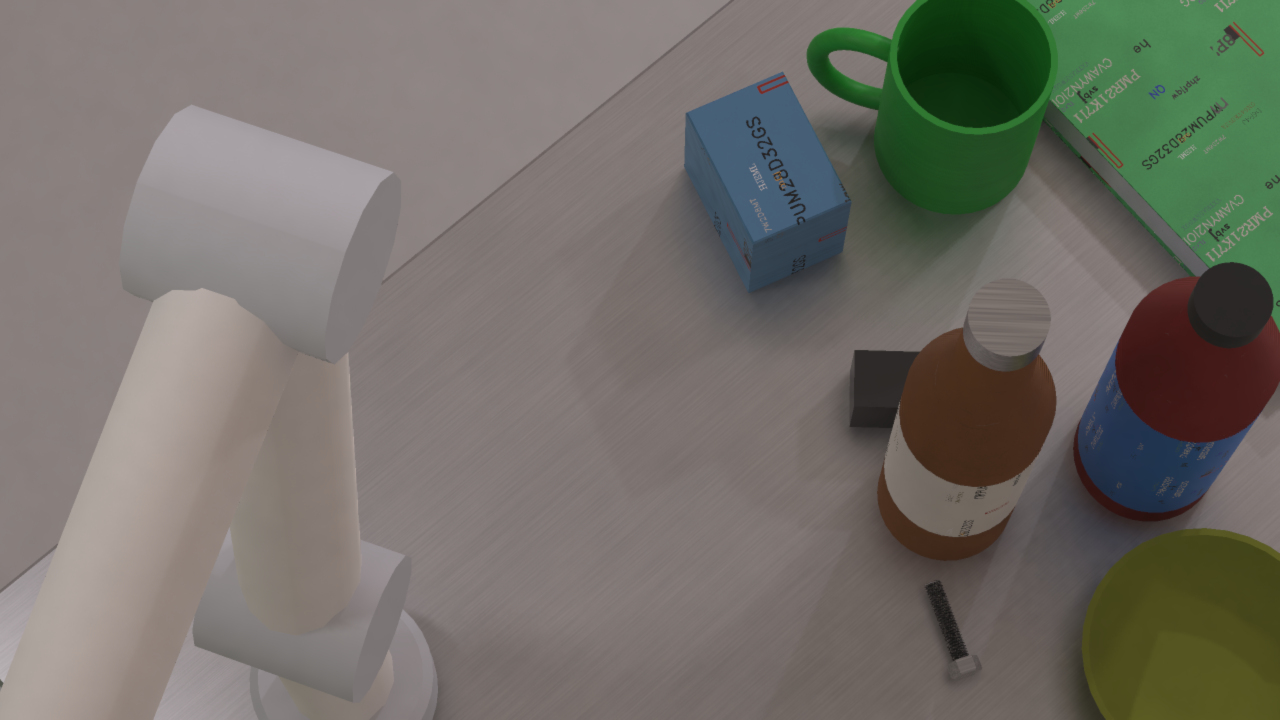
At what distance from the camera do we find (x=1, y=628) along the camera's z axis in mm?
1192

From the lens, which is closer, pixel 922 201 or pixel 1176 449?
pixel 1176 449

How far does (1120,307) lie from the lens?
1.238 metres

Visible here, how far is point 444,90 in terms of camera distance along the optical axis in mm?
2232

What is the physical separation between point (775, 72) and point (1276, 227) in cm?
23.9

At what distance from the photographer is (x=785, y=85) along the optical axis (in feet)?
3.959

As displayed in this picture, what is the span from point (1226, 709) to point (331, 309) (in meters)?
0.548

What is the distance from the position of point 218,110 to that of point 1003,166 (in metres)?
1.141

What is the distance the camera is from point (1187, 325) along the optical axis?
41.34 inches

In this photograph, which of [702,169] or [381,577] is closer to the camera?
[381,577]

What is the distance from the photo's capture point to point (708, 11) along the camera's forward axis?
2254 millimetres

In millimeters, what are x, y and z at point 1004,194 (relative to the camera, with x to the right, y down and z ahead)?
(166, -76, 1251)

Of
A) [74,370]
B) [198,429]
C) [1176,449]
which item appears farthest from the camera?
[74,370]

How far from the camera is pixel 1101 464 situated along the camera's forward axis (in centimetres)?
117.2

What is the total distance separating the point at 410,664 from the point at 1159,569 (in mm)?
325

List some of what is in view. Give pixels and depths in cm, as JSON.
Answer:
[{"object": "bolt", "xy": [951, 634], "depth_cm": 117.9}, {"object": "box", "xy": [766, 182], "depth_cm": 119.2}]

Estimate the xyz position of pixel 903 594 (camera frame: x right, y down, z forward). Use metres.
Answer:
(0.115, 0.102, 1.195)

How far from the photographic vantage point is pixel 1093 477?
1192 millimetres
